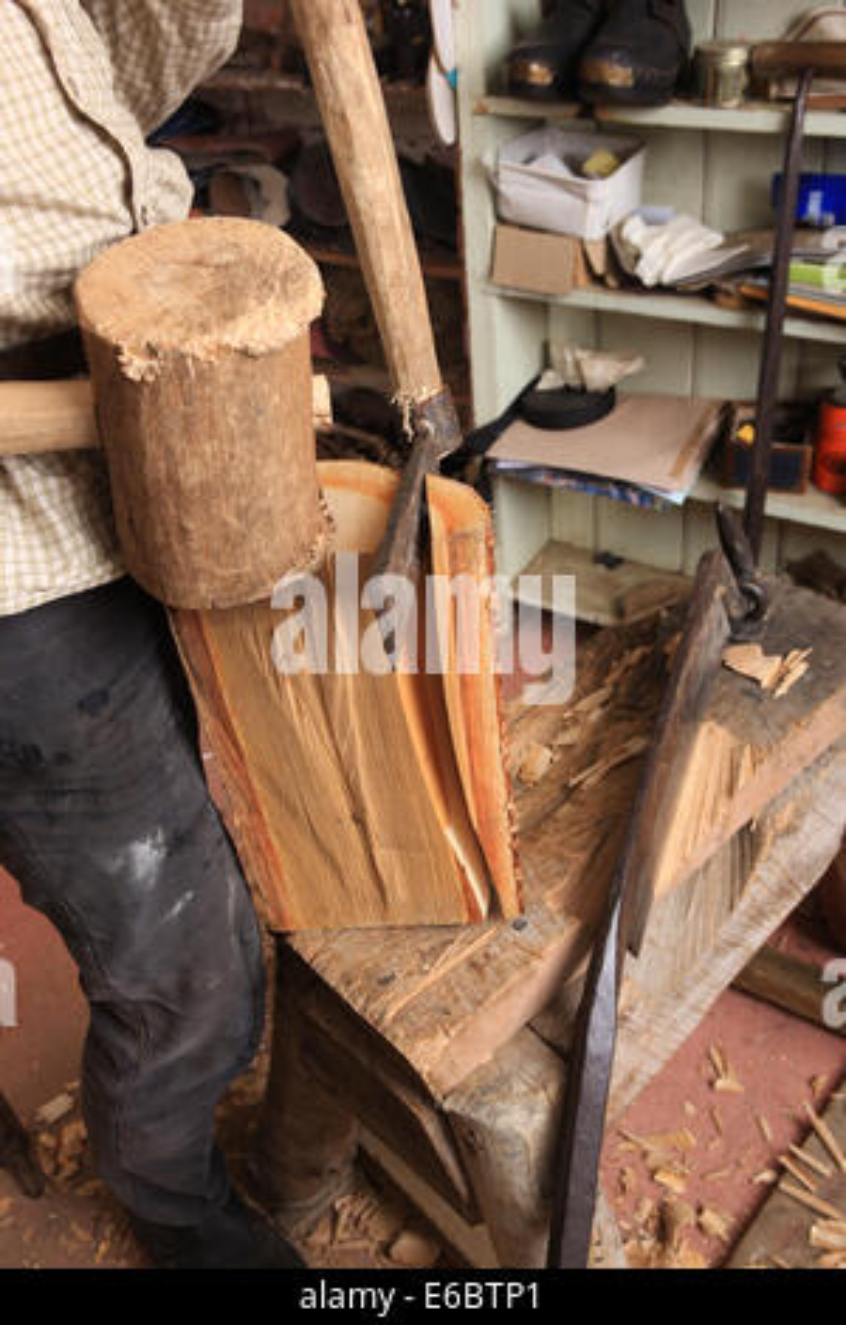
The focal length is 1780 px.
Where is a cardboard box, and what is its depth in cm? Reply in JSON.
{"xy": [537, 260], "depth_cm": 261.1}
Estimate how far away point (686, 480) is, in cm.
263.7
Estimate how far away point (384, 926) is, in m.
1.761
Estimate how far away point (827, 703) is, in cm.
185.2
